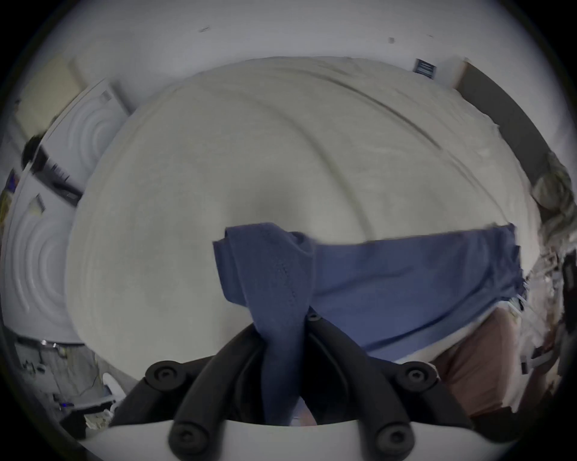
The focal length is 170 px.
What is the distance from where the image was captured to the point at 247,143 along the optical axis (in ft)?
0.945

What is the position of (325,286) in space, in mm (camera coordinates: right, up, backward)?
(42, -65, -189)

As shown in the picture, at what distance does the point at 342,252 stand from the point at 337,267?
0.021 m

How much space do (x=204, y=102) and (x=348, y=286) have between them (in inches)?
23.16

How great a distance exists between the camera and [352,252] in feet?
0.676

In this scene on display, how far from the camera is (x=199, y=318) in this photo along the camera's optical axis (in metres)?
0.193

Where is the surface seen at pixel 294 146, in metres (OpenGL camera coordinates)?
(0.010, 0.148, -0.277)

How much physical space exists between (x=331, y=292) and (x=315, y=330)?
0.398ft

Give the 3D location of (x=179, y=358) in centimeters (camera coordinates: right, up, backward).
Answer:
(-16.1, -18.8, -17.2)

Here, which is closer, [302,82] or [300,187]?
[300,187]

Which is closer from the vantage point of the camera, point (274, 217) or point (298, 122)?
point (274, 217)

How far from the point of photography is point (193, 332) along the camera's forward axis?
0.186 metres

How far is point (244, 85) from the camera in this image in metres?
0.394

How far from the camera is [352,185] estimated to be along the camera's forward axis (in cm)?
24.6

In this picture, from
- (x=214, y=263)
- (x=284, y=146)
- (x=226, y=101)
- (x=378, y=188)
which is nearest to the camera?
(x=214, y=263)

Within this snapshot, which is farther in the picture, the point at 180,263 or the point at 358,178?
the point at 358,178

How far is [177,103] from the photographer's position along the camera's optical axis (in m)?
0.414

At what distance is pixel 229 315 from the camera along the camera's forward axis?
0.637 feet

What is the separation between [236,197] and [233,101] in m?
0.322

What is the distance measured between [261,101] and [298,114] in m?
0.119

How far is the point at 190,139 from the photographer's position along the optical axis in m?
0.313

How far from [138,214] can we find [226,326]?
0.280m

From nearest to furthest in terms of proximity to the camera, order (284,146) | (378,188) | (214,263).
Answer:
(214,263) → (378,188) → (284,146)
